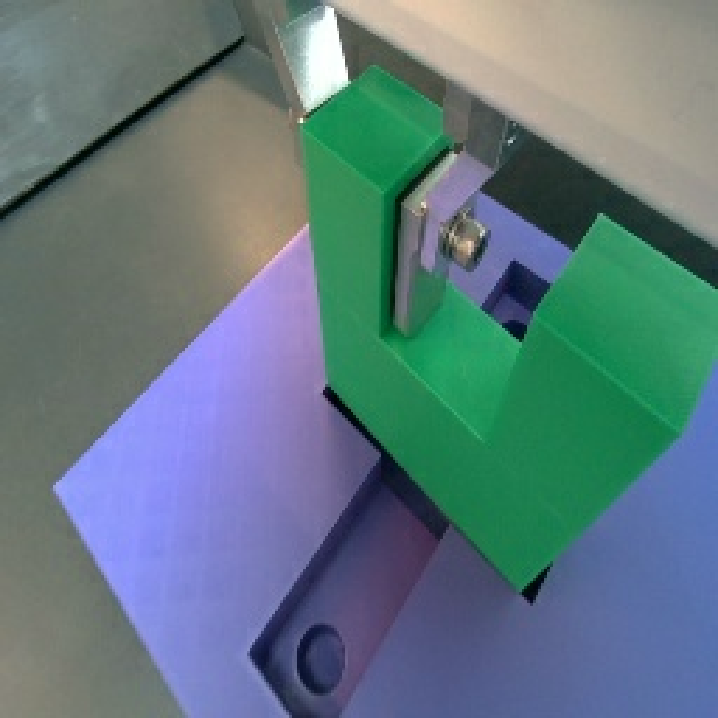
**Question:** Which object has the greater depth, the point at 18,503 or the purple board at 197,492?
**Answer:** point at 18,503

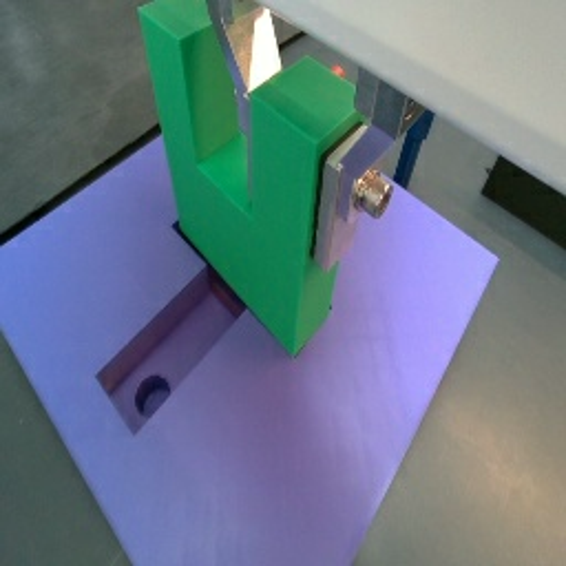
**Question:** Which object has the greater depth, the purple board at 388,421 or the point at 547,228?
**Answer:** point at 547,228

